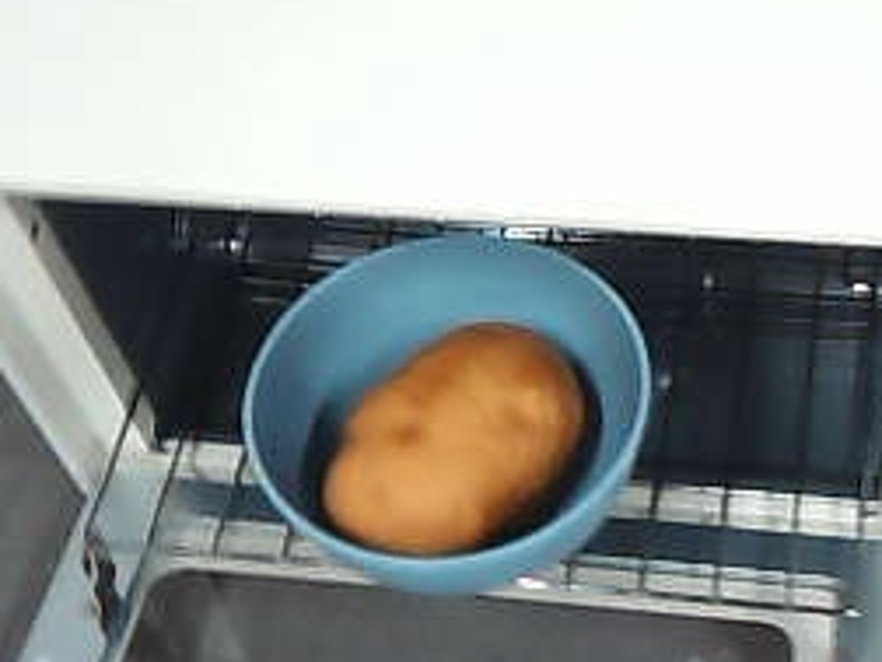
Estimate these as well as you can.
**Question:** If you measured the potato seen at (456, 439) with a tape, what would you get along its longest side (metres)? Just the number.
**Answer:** 0.085

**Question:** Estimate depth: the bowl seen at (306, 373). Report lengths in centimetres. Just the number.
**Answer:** 49.1

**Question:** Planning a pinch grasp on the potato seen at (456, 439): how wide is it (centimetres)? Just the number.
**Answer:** 5.8

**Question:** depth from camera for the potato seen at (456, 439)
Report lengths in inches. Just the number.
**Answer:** 17.8

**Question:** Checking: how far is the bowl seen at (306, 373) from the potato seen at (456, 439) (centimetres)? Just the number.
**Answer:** 6.6

